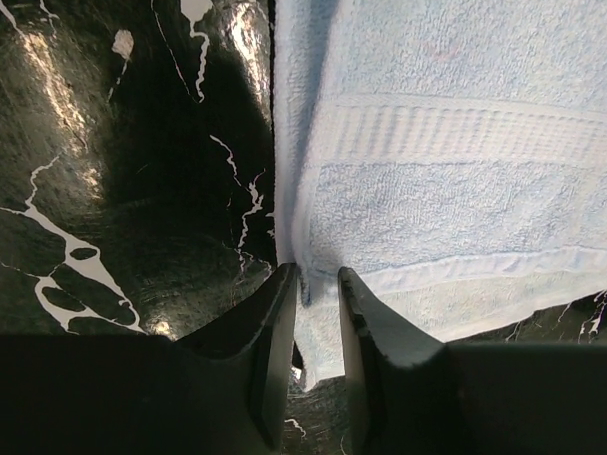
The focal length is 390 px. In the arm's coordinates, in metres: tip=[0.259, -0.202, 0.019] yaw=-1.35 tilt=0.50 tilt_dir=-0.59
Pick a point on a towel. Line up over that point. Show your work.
Towel: pixel (456, 120)
Spot straight below the gripper: (312, 270)
Error right in the picture ≈ 0.056 m
Error up in the picture ≈ 0.054 m
Picture right, in the arm's axes = (cos(yaw), sin(yaw)) = (cos(-1.35), sin(-1.35)) = (0.219, -0.976)
Picture up, in the arm's axes = (-sin(yaw), cos(yaw)) = (0.976, 0.219)
Move = error right × picture right + error up × picture up = 0.056 × (0.219, -0.976) + 0.054 × (0.976, 0.219) = (0.065, -0.043) m
Goal = tip + move = (0.259, -0.202) + (0.065, -0.043) = (0.324, -0.245) m
Length of the move = √(0.065² + (-0.043)²) = 0.078 m
Lined up before moving (within 0.02 m)? 0.078 ≥ 0.02, so no
